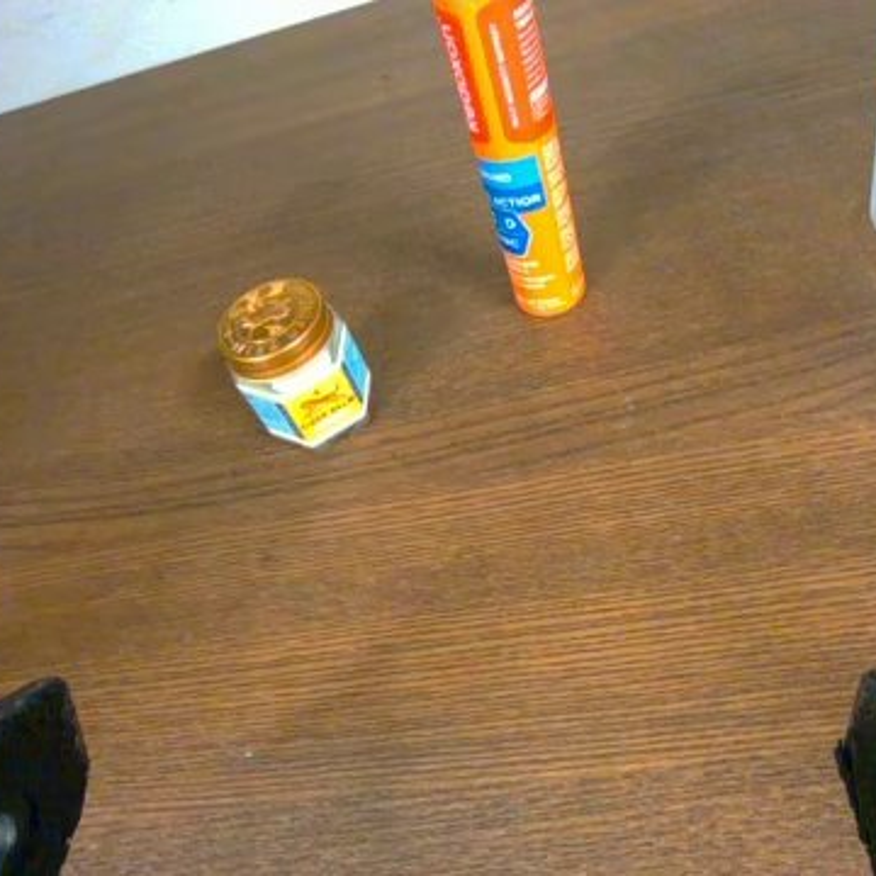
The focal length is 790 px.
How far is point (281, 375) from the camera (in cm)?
26.3
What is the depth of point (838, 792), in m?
0.18
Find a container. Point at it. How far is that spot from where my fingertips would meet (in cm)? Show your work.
Where the fingertips would meet: at (465, 719), depth: about 9.5 cm
Container: at (300, 368), depth: about 26.4 cm
Forward = object depth - fingertip depth = 26.4 - 9.5 = 16.9 cm
Right of the fingertips: about -5.7 cm
Down from the fingertips: about -5.8 cm
Straight-line distance = sqrt(forward^2 + right^2 + down^2) = sqrt(16.9^2 + (-5.7)^2 + (-5.8)^2) = 18.8 cm
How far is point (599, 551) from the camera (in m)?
0.24
